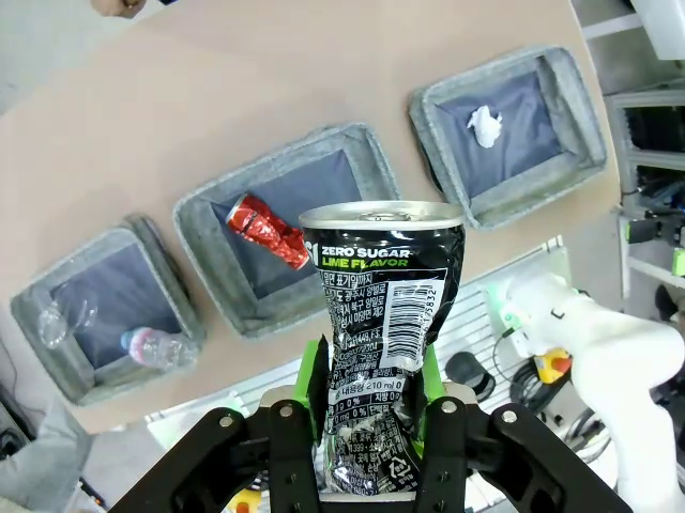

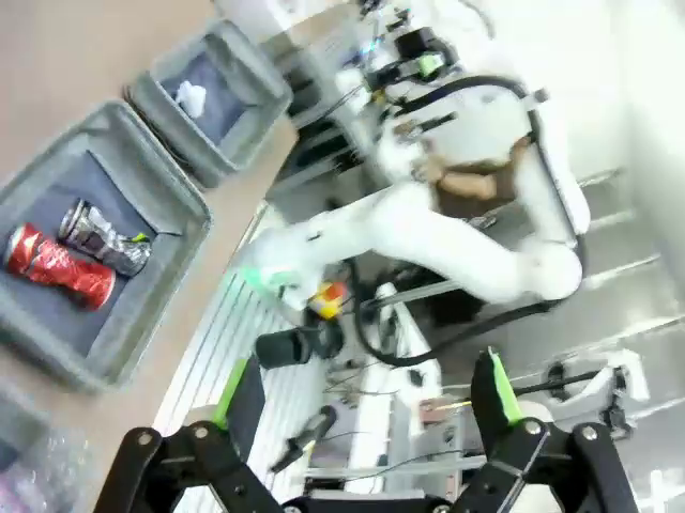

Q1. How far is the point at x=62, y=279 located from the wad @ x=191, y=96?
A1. Around 14.7 inches

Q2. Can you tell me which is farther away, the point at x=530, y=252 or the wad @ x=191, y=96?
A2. The point at x=530, y=252

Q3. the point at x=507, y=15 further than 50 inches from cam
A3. Yes

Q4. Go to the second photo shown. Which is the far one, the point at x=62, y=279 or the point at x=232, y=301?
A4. The point at x=232, y=301

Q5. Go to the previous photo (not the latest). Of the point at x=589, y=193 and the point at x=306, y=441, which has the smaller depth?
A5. The point at x=306, y=441

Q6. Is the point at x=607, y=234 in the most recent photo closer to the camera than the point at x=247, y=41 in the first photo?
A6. No

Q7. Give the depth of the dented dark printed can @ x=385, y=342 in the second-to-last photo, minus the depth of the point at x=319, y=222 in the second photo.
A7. -27.9 inches

